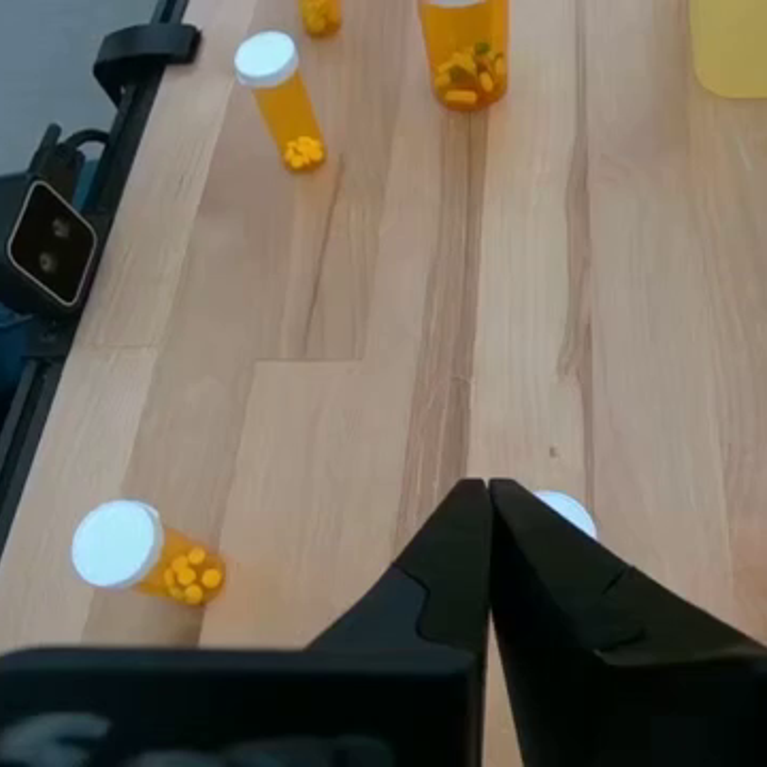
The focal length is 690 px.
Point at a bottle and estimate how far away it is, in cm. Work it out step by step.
Pixel: (478, 43)
Endpoints: (429, 55), (506, 55)
Size in the image = 506 − 429 = 77 px
Physical size ≈ 3.6 cm
Depth = focal length × physical size ÷ size in the image = 690 × 3.6 ÷ 77 = 32.3 cm
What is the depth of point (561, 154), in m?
0.323
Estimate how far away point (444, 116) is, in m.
0.343
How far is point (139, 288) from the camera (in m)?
0.325
